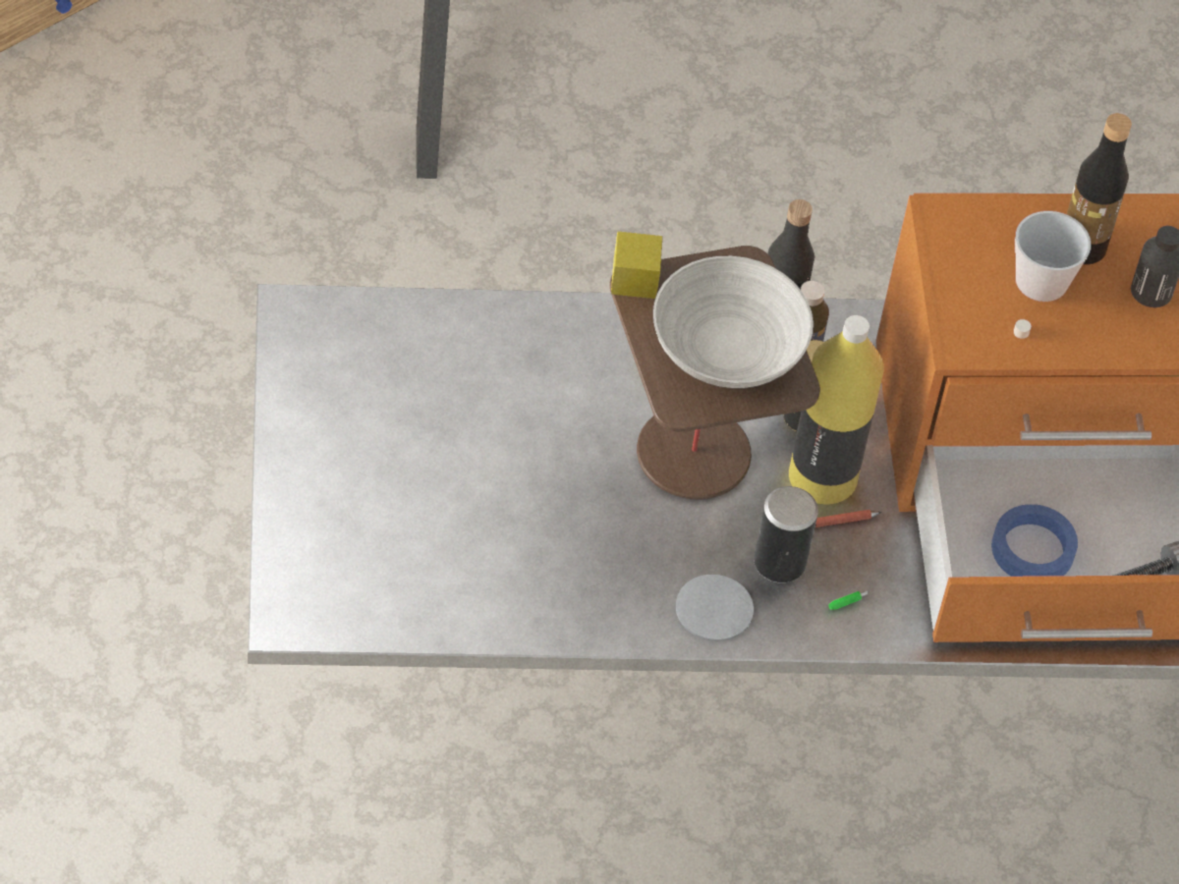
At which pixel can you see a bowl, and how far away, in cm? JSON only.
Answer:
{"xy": [732, 321], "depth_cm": 462.4}

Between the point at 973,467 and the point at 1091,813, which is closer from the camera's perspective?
the point at 973,467

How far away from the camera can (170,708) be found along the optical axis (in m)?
5.565

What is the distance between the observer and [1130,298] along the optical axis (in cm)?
463.7

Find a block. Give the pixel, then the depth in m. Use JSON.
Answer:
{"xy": [637, 264], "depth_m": 4.598}

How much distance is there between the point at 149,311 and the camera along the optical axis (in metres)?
5.991

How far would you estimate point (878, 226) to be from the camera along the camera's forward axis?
6.215 meters

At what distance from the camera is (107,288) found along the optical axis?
19.725 ft

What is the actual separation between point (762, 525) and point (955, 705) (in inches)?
44.30

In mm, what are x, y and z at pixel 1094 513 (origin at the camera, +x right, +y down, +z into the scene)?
(635, 90, 4789)

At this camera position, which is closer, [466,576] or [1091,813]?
[466,576]

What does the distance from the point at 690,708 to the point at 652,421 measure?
91.6 centimetres

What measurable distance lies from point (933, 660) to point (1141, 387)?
41.9 centimetres

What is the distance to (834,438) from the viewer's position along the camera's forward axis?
467.0 cm

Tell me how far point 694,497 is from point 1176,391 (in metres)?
0.617

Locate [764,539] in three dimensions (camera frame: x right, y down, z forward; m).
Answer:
(0.214, 0.120, 4.652)

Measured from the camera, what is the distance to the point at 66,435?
5.838 m

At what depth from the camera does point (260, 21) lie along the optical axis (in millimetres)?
6370
